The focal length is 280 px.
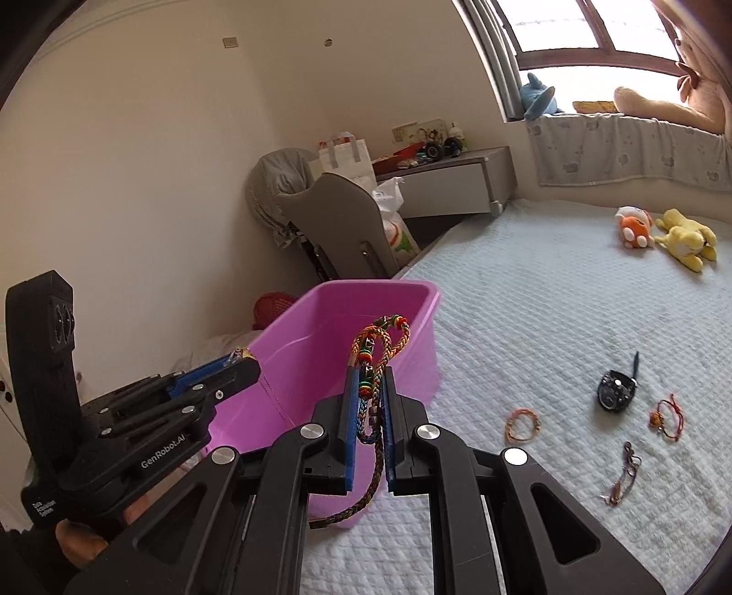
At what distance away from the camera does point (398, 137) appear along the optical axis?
4.289 feet

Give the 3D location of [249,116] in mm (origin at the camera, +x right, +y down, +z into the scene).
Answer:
(-635, -1051, 1136)

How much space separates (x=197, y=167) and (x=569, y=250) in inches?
60.27

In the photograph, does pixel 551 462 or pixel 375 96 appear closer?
pixel 551 462

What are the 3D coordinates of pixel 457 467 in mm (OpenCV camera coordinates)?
(23, 39, 61)

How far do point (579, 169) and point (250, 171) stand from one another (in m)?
1.56

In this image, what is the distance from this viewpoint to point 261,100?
3.789 ft

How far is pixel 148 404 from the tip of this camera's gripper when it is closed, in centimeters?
14.9

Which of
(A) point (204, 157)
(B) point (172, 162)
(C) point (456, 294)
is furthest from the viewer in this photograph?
(A) point (204, 157)

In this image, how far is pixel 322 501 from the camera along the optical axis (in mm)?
255

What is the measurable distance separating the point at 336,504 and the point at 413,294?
0.31 metres

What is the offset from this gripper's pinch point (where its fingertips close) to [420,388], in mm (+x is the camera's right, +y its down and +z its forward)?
(74, 72, 261)

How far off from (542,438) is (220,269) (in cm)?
134.4

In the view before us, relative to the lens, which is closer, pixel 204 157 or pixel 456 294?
pixel 456 294

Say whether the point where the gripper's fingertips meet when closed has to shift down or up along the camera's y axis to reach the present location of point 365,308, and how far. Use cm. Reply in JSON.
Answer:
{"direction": "up", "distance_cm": 4.3}

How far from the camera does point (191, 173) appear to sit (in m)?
1.01

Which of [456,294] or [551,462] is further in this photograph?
[456,294]

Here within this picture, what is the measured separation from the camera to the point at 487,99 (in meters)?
0.91

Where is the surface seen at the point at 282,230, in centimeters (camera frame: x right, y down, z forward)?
(-40.4, -39.1, 126.0)

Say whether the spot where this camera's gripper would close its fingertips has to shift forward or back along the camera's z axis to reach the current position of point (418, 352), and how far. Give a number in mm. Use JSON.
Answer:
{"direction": "forward", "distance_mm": 235}

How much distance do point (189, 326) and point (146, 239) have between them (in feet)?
1.49

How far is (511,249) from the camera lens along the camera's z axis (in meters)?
0.76

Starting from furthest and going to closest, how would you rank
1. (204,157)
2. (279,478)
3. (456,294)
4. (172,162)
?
(204,157), (172,162), (456,294), (279,478)

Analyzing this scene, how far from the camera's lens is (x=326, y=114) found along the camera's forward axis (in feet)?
4.77

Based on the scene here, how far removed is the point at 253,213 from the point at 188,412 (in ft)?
4.50

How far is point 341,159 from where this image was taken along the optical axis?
984mm

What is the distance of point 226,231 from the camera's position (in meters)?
1.19
